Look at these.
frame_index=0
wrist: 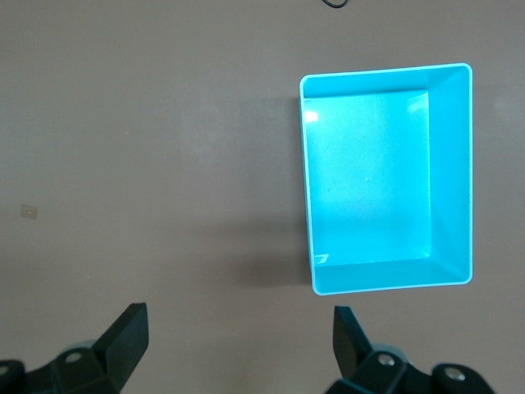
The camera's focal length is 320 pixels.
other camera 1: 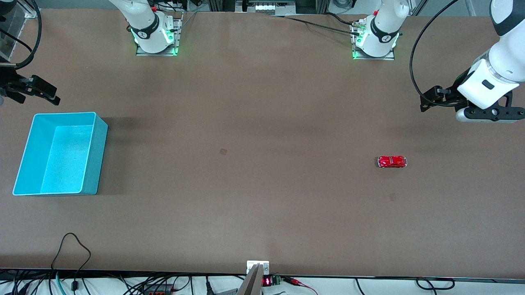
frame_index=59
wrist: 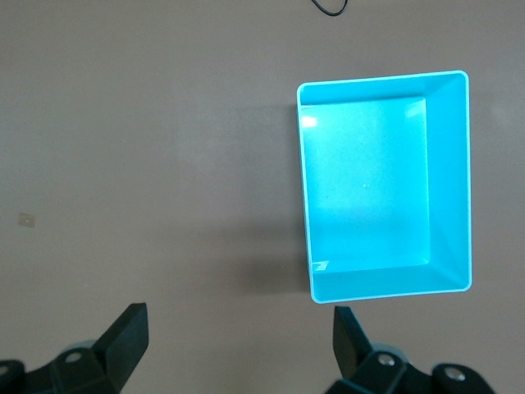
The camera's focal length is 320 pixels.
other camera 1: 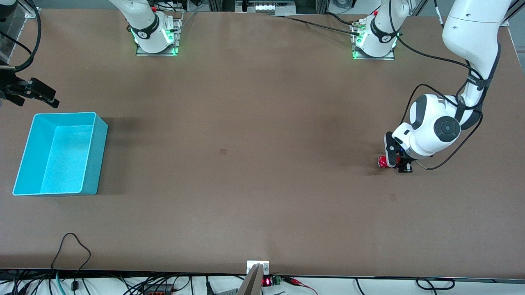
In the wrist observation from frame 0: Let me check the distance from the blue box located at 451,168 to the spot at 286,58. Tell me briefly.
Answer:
Between the blue box located at 451,168 and the spot at 286,58, the distance is 0.319 metres.
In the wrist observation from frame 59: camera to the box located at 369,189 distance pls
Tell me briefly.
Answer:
The box located at 369,189 has a depth from the camera of 0.554 metres.
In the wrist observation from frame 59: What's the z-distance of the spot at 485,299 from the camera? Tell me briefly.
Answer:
The spot at 485,299 lies at roughly 0.572 metres from the camera.
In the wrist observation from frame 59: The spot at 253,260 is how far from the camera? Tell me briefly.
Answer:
From where the picture was taken, the spot at 253,260 is about 0.565 metres away.
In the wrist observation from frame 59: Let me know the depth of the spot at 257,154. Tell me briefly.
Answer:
The distance from the camera to the spot at 257,154 is 0.546 metres.
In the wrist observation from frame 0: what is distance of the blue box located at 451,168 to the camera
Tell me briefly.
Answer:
The blue box located at 451,168 lies at roughly 0.496 metres from the camera.
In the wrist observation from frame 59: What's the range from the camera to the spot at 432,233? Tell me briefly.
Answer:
The spot at 432,233 is at a depth of 0.553 metres.
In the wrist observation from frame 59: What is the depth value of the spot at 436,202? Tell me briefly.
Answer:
The z-distance from the camera to the spot at 436,202 is 0.535 metres.
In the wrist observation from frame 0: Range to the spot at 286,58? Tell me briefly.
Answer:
The depth of the spot at 286,58 is 0.528 metres.
